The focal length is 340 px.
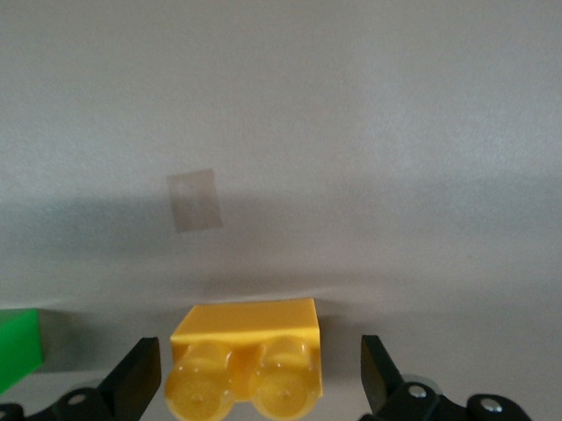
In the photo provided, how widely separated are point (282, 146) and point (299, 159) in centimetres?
1.1

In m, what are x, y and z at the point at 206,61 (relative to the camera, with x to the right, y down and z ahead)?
(-0.038, -0.074, 0.165)

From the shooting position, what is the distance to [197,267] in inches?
6.85

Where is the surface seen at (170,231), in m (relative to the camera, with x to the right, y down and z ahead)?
(-0.057, 0.009, 0.172)

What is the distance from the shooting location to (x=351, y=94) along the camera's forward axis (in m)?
0.167

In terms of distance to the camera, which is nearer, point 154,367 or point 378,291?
point 154,367

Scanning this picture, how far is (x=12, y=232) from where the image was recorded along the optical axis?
171 mm

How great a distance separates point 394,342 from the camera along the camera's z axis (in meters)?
0.178

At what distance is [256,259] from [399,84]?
0.369 ft

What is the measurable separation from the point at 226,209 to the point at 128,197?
4.9 cm

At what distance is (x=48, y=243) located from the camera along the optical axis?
172 millimetres

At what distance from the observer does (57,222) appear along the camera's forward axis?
17.1cm

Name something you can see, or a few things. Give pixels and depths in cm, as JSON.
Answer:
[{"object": "yellow block", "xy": [248, 365], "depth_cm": 14.0}]

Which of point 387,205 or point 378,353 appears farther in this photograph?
point 387,205

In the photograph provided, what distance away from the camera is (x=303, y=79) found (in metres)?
0.166

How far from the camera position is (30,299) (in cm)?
17.4
